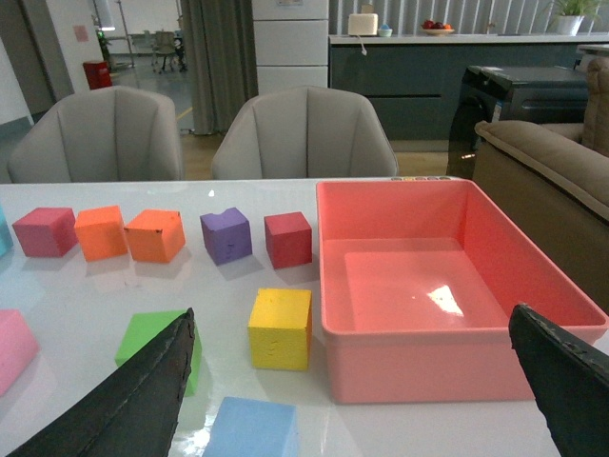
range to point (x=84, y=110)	39.9 in
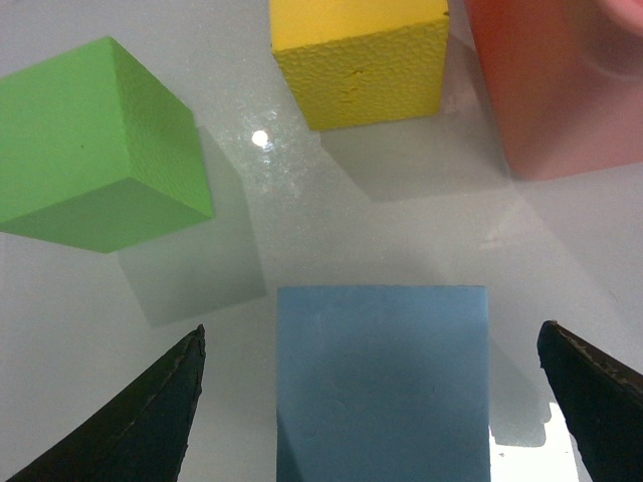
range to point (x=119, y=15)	9.4 in
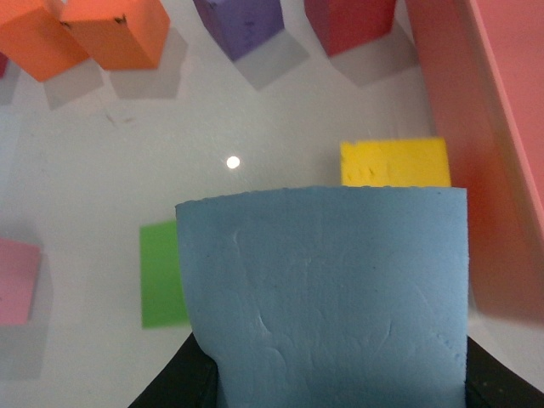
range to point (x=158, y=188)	11.5 in
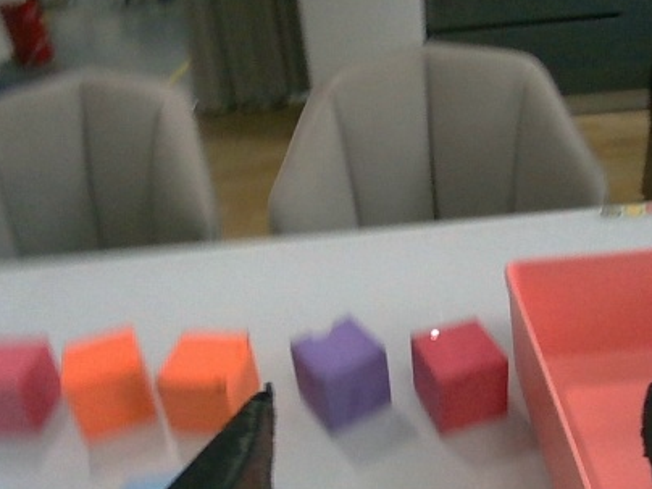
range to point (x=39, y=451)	21.4 in
